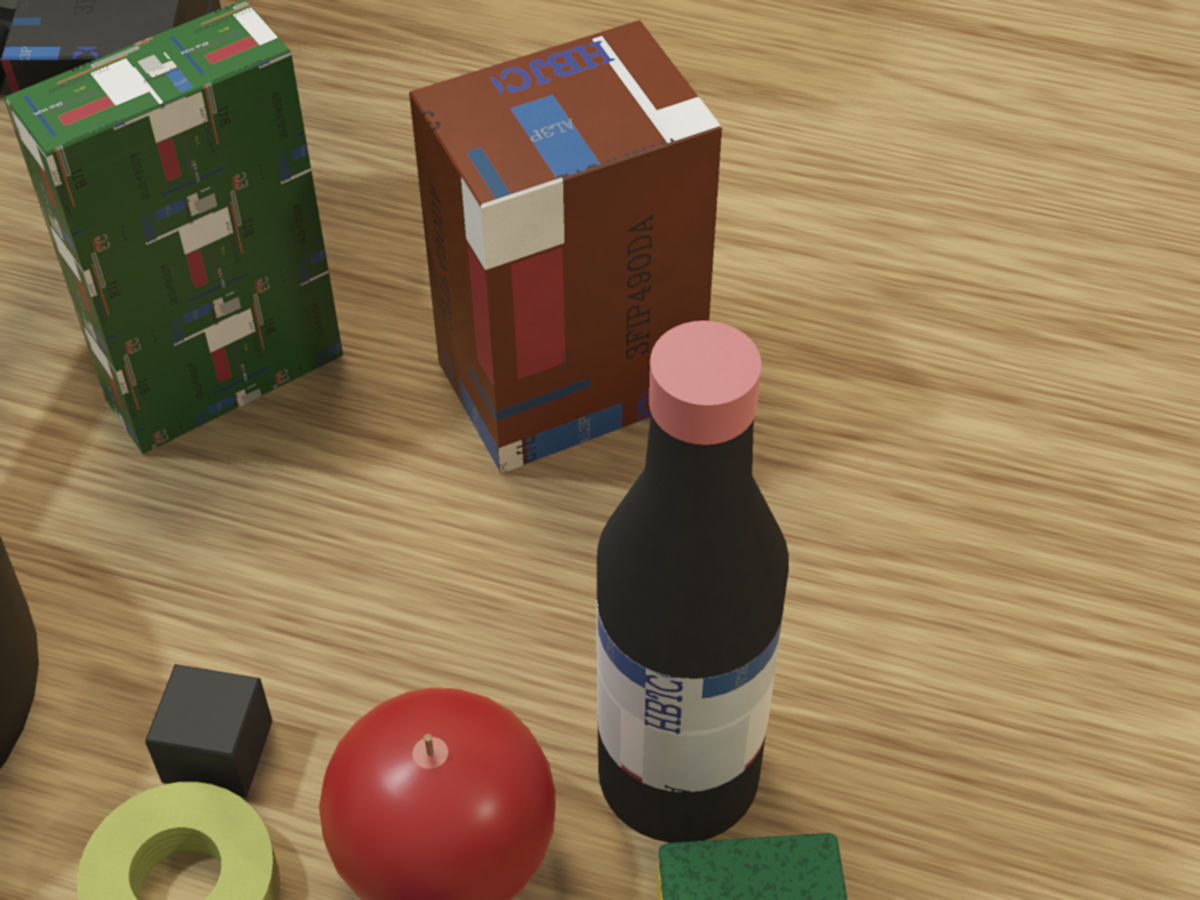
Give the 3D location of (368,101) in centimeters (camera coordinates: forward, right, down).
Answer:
(90.6, -11.4, -17.2)

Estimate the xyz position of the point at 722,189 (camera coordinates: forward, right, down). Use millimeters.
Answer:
(867, 58, -123)

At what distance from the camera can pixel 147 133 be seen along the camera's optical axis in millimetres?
656

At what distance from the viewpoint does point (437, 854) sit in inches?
23.25

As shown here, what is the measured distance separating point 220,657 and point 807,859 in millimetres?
243

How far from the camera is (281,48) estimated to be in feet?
2.195

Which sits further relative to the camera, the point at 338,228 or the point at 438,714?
the point at 338,228

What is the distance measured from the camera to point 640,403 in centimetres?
77.0

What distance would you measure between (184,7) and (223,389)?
0.157 meters

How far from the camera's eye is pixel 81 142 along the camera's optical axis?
641 millimetres

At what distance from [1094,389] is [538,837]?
1.094 ft

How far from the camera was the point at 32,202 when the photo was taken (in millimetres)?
863

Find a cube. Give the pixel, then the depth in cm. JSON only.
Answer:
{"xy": [210, 729], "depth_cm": 65.3}

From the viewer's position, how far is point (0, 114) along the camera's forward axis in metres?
0.901

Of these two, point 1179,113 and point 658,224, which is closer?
point 658,224

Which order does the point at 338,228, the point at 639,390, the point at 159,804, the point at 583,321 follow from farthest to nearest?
the point at 338,228, the point at 639,390, the point at 583,321, the point at 159,804

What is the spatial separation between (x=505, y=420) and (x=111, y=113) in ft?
0.636

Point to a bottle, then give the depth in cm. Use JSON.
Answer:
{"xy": [690, 600], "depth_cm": 54.4}

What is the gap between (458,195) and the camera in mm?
664
